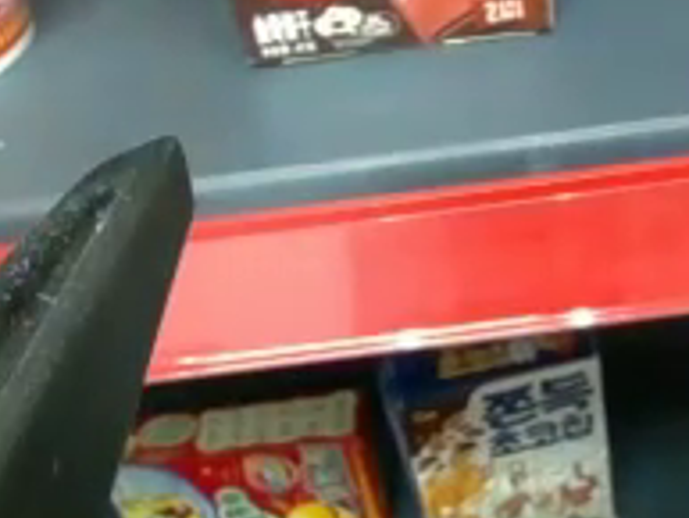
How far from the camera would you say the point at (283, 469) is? 657 mm
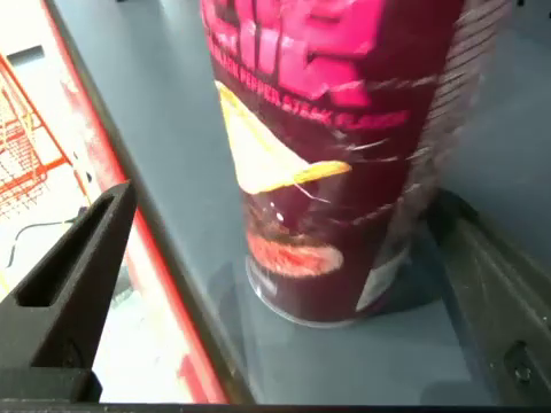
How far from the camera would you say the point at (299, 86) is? 75 mm
